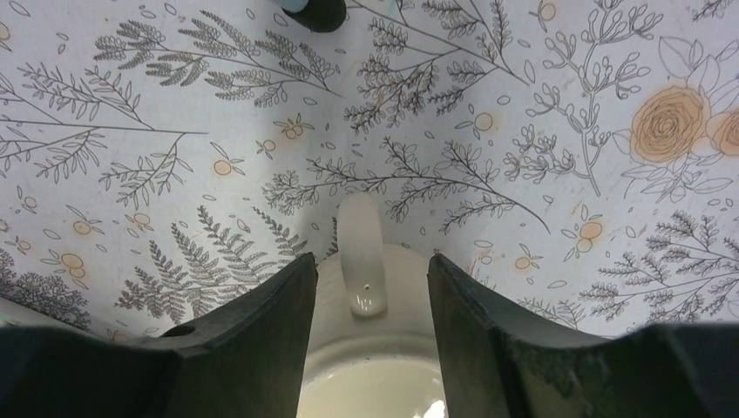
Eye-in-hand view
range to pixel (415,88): 7.1 inches
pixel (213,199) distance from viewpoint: 7.9 inches
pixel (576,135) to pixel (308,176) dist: 5.5 inches
